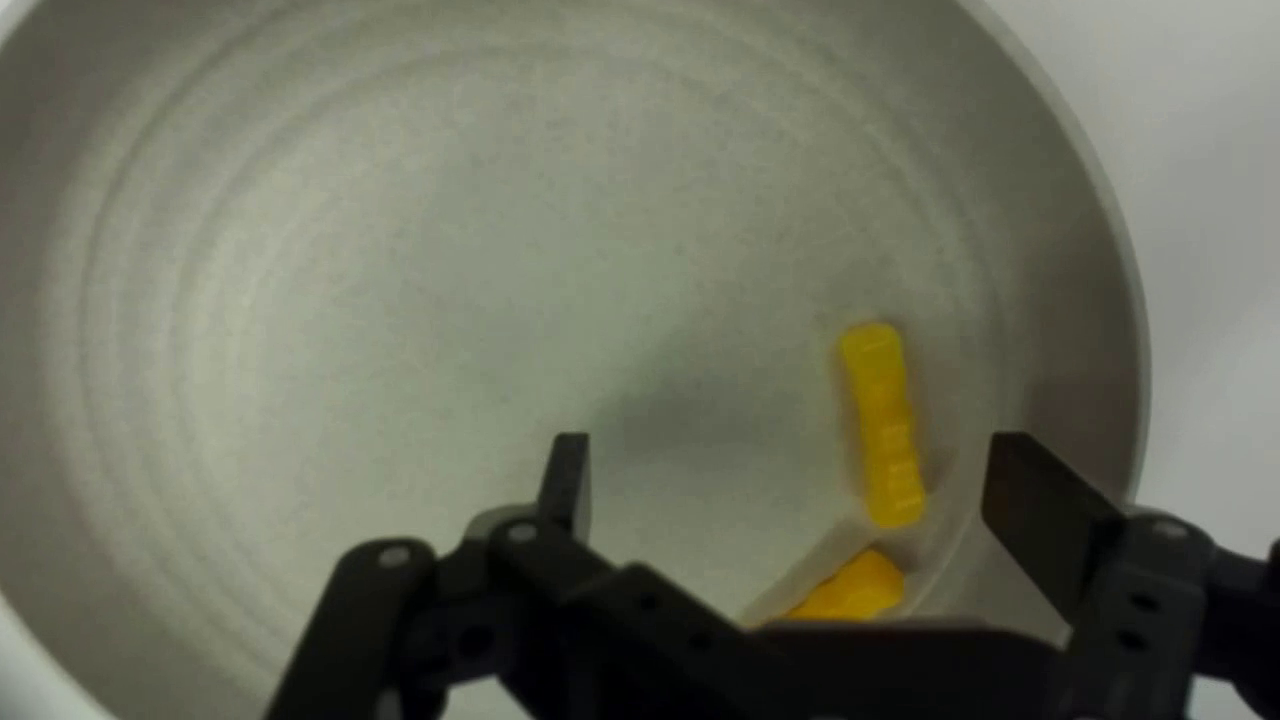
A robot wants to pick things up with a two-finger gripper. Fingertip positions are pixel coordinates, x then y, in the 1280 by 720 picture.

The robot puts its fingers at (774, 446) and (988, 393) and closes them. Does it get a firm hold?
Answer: No

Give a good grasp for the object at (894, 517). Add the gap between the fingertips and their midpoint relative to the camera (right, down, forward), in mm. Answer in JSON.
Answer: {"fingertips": [[809, 436], [951, 403]], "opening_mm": 34, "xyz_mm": [57, 14, 177]}

